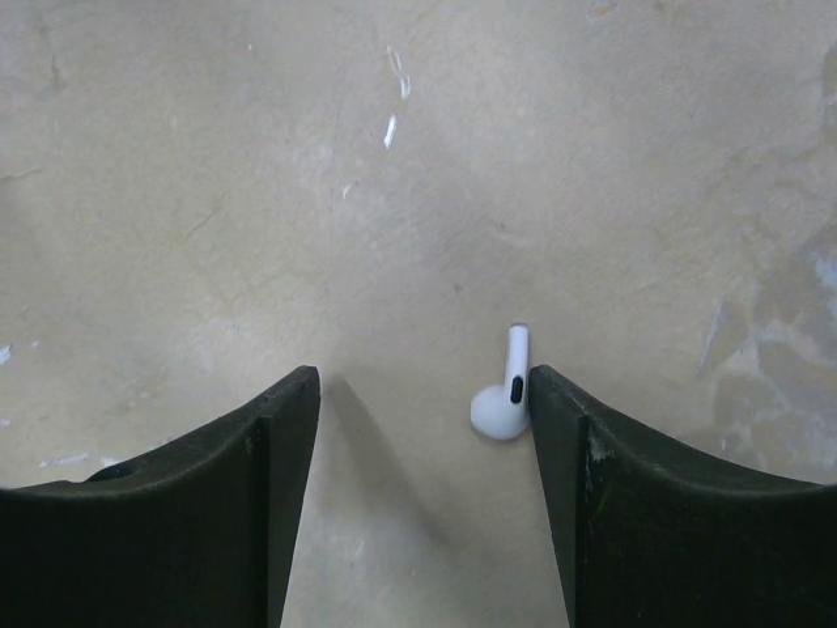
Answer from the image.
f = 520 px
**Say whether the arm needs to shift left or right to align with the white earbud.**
The side of the gripper that the white earbud is on is the right.

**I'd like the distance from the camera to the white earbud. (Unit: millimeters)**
In this image, the depth of the white earbud is roughly 155mm.

